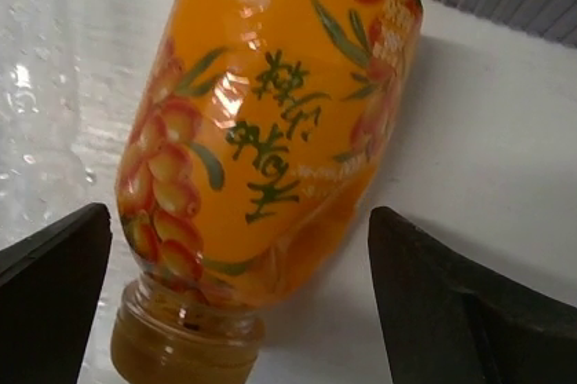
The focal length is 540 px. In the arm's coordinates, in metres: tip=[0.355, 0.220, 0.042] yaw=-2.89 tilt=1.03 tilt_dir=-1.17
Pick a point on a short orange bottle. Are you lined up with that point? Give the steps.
Short orange bottle: at (267, 112)
Spot straight below the gripper: (236, 219)
Gap right in the picture ≈ 0.017 m
Gap up in the picture ≈ 0.022 m
Picture right, in the arm's axes = (cos(yaw), sin(yaw)) = (cos(-2.89), sin(-2.89)) = (-0.969, -0.249)
Picture up, in the arm's axes = (-sin(yaw), cos(yaw)) = (0.249, -0.969)
Move = gap right × picture right + gap up × picture up = 0.017 × (-0.969, -0.249) + 0.022 × (0.249, -0.969) = (-0.011, -0.026) m
New position = tip + move = (0.355, 0.220) + (-0.011, -0.026) = (0.344, 0.194) m
Distance to move = √((-0.011)² + (-0.026)²) = 0.028 m
Lined up (within 0.02 m)? 0.028 ≥ 0.02, so no
